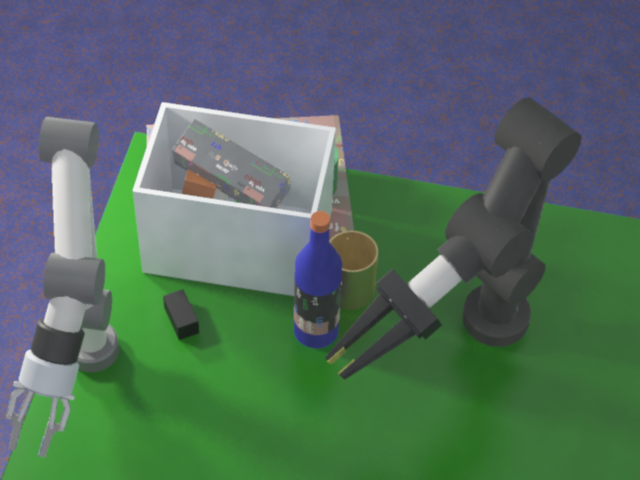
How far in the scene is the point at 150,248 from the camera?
2513mm

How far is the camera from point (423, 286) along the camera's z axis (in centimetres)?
215.4

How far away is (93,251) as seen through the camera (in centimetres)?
226.8

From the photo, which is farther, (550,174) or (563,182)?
(563,182)

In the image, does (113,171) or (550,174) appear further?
(113,171)

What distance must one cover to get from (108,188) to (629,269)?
1.692 metres

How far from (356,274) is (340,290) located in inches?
2.57

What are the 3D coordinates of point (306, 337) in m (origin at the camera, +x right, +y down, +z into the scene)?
(-0.023, 0.163, 2.466)

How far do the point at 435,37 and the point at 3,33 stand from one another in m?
1.236

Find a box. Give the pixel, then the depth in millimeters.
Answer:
[230, 167], 2427 millimeters

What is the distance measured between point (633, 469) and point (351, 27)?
218.8cm

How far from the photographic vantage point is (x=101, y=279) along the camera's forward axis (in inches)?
81.49

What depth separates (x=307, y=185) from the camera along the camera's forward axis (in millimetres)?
2612

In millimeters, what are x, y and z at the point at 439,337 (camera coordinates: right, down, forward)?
(202, 165, 2505)

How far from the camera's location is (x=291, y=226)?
2399 millimetres

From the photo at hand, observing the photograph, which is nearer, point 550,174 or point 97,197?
point 550,174

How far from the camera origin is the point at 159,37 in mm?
4227

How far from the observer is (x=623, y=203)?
3885mm
